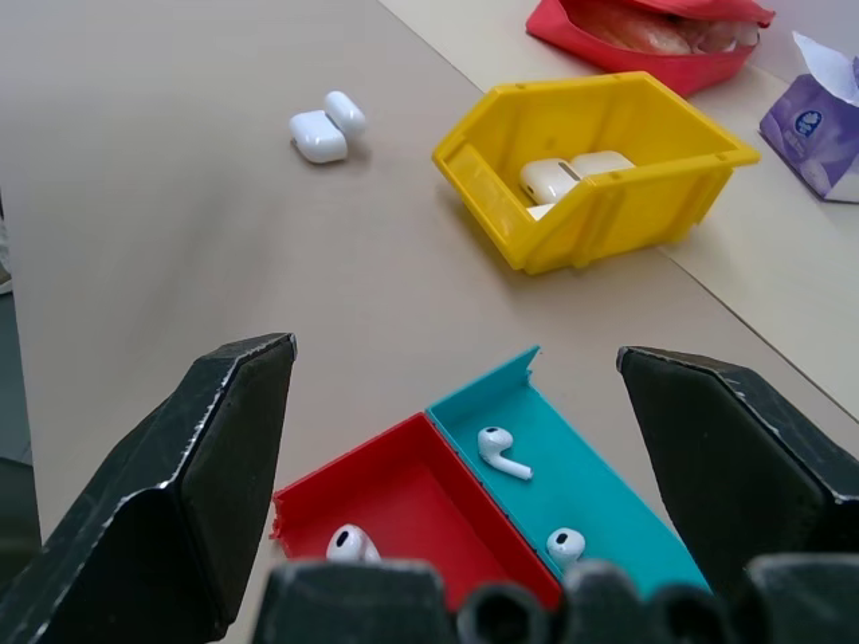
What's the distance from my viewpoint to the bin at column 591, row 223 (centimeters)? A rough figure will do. 30 cm.
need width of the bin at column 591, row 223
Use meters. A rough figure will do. 0.16 m.
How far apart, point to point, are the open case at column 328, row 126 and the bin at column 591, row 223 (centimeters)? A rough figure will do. 20 cm.
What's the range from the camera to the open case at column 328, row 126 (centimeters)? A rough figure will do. 39 cm.
